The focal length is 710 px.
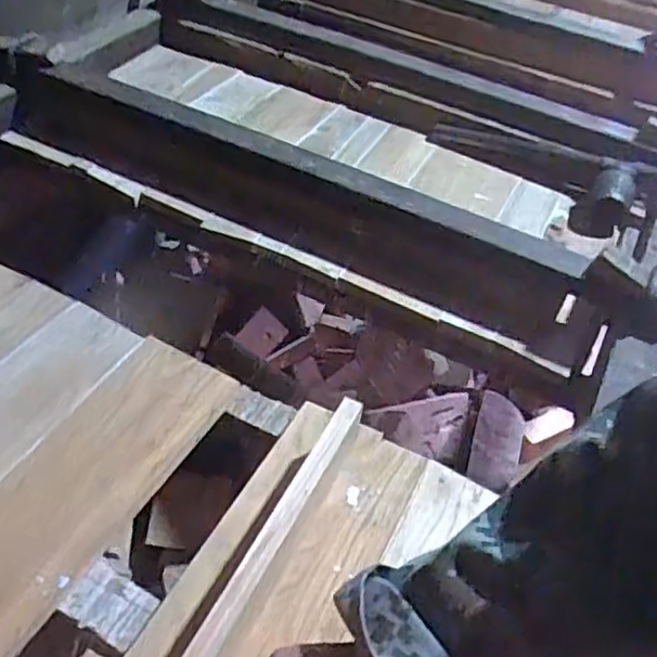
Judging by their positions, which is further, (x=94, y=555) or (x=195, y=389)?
(x=195, y=389)

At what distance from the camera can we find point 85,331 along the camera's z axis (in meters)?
0.86

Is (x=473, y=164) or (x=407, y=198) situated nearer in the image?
(x=407, y=198)

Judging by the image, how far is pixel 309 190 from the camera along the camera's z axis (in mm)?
963

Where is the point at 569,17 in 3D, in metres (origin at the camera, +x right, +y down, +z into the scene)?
(0.536, -0.691, 1.547)

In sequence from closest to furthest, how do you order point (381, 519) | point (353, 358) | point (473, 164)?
point (381, 519)
point (473, 164)
point (353, 358)

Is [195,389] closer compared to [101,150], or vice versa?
[195,389]

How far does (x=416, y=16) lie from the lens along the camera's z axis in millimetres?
1467

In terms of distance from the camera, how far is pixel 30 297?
0.91 metres

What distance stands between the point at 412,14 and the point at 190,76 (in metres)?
0.52

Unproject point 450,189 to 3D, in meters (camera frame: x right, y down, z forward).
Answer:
(0.202, -0.231, 1.168)

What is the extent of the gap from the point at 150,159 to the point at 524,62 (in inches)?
30.58

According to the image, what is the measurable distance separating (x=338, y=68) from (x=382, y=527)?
2.793 feet

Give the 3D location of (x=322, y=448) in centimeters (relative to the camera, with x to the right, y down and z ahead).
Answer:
(-0.6, 11.6, 69.9)

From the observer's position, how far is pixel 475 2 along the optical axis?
1368 mm

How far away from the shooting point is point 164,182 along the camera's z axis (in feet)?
3.79

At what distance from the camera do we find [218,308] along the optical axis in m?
1.59

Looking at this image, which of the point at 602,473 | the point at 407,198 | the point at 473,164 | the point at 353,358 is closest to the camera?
the point at 602,473

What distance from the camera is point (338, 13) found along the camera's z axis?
1.58 m

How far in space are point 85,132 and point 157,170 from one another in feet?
0.50

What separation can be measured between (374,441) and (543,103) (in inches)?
26.59

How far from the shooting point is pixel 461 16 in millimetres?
1389

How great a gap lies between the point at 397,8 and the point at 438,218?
774mm
